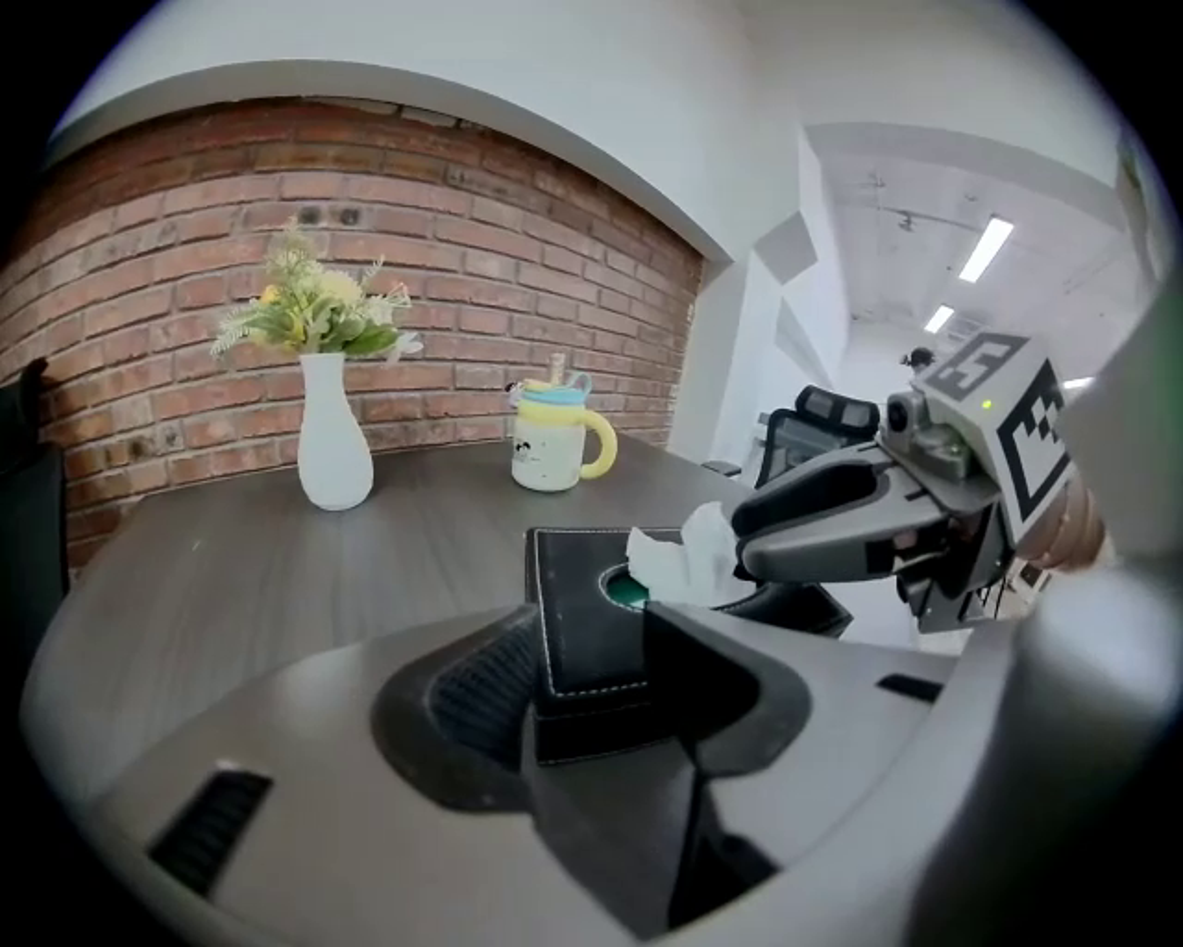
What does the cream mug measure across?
154 mm

